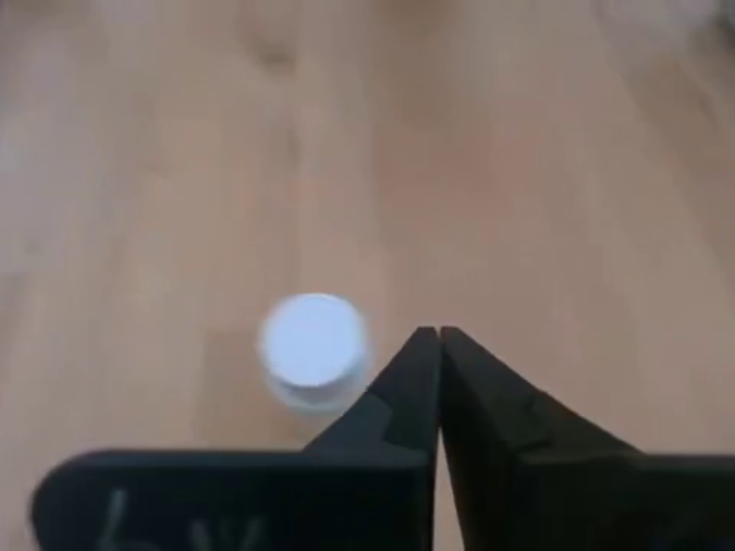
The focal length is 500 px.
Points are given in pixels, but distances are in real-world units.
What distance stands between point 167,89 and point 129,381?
0.204m

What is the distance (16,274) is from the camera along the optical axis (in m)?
0.264

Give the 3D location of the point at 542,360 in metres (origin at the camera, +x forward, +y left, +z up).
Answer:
(0.240, -0.086, -0.042)

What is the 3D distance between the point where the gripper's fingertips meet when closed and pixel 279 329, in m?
0.080

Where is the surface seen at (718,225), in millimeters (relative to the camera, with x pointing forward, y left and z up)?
(282, -208, 29)

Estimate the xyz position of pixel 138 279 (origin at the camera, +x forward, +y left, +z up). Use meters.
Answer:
(0.263, 0.119, -0.002)

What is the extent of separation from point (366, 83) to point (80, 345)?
237 mm

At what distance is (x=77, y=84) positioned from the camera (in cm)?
34.0

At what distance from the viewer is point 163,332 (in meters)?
0.248

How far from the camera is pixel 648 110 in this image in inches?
13.03

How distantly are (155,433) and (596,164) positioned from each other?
0.288 meters

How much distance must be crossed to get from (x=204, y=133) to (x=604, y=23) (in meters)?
0.316

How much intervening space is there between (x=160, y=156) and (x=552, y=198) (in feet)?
0.781

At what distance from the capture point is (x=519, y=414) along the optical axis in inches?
2.65

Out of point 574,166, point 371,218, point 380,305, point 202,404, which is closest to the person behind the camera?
point 202,404

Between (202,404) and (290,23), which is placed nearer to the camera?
(202,404)

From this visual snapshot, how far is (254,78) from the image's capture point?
344mm

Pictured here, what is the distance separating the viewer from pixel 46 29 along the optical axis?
37.1 centimetres

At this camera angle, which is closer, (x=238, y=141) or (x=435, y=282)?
(x=435, y=282)

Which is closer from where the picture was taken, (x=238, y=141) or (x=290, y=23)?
(x=238, y=141)

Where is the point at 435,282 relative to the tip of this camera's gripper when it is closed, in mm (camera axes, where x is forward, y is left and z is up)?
(154, -21, 15)

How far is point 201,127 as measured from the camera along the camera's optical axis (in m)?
0.320

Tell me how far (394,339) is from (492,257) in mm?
73

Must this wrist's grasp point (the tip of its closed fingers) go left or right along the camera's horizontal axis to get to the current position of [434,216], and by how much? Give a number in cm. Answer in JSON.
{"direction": "right", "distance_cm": 2.3}

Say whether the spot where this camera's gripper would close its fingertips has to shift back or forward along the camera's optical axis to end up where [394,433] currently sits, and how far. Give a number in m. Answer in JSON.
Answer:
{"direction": "back", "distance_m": 0.046}

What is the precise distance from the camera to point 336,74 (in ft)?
1.138

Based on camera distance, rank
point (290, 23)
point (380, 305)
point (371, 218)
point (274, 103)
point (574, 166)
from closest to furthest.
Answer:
point (380, 305)
point (371, 218)
point (574, 166)
point (274, 103)
point (290, 23)
